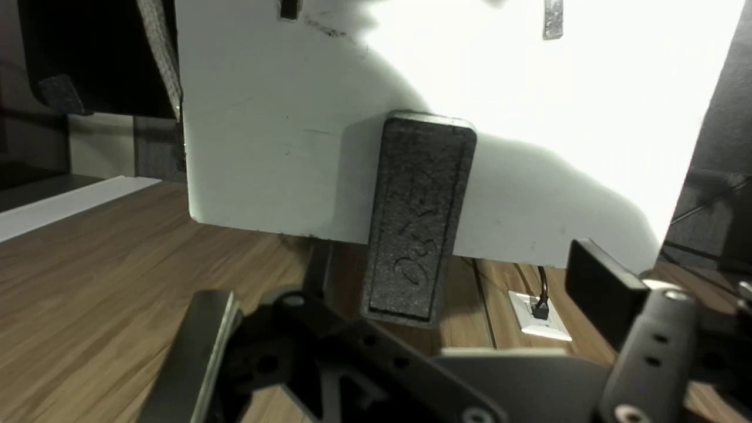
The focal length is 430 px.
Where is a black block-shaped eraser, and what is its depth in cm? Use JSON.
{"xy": [419, 217], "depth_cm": 23.7}
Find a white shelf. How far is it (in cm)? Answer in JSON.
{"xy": [264, 152], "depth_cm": 27.9}
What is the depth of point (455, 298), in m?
0.847
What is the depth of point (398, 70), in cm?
25.3
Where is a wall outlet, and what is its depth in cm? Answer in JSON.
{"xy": [539, 317], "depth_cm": 81.4}
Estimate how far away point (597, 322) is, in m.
0.139
